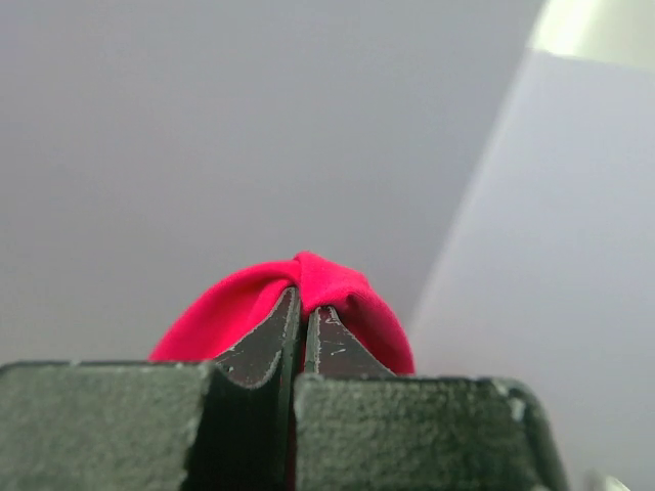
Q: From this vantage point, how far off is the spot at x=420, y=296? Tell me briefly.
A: Roughly 39.7 inches from the viewpoint.
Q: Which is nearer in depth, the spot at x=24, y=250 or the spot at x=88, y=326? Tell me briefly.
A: Going with the spot at x=24, y=250.
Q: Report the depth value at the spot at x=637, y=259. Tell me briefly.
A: About 27.0 inches from the camera.
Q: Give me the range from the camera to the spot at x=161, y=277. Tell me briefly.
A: Close to 21.9 inches.
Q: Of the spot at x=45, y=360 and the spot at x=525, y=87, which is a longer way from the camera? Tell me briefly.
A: Probably the spot at x=525, y=87.
